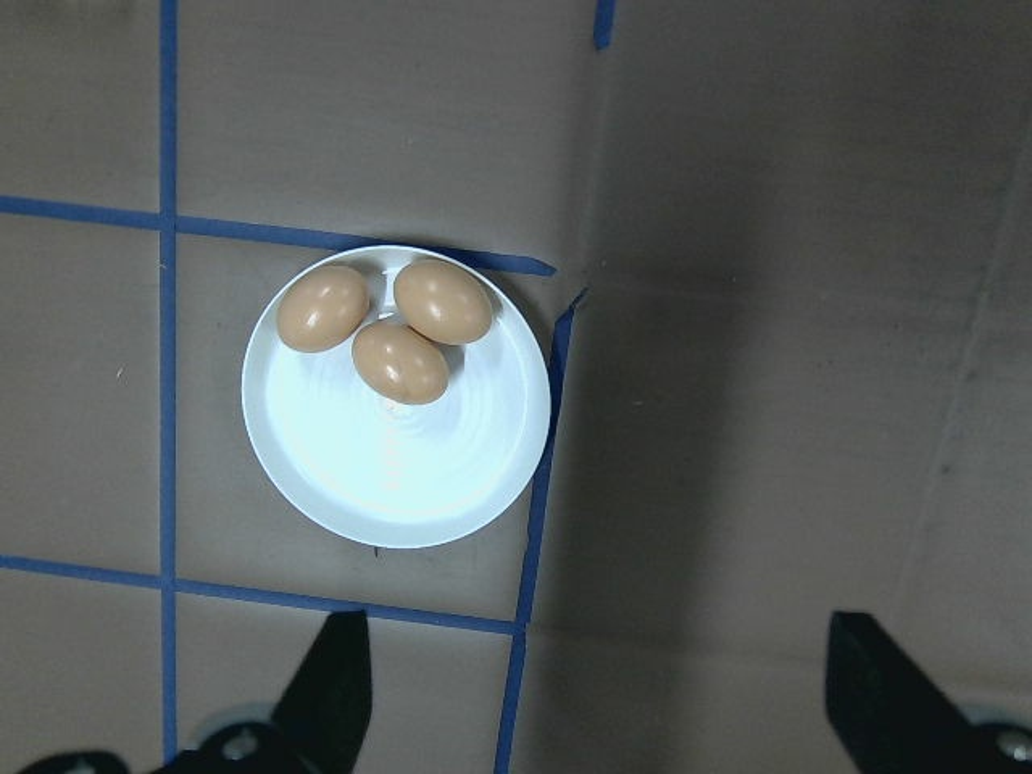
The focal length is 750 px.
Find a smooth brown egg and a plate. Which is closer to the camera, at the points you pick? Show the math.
Smooth brown egg: pixel (324, 305), depth ≈ 40.5 cm
Plate: pixel (392, 474), depth ≈ 46.3 cm
Comparison: 40.5 < 46.3
Answer: smooth brown egg
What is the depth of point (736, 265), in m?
0.426
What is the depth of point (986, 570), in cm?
46.3
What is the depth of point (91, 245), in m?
0.443
